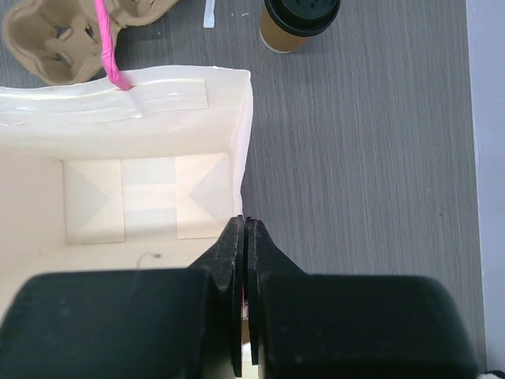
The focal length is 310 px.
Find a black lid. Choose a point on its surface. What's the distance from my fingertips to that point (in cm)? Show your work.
Where the fingertips would meet: pixel (247, 226), depth ≈ 14.9 cm
Black lid: pixel (302, 17), depth ≈ 32.9 cm
Ahead = object depth - fingertip depth = 32.9 - 14.9 = 18.0 cm
Right of the fingertips ≈ 5.5 cm
Down from the fingertips ≈ -20.2 cm
Distance = √(ahead² + right² + down²) = √(18.0² + 5.5² + (-20.2)²) = 27.6 cm
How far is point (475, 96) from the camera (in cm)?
49.5
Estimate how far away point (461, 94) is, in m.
0.50
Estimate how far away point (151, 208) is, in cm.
34.9
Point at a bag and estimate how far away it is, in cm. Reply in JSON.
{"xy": [120, 181], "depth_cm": 33.4}
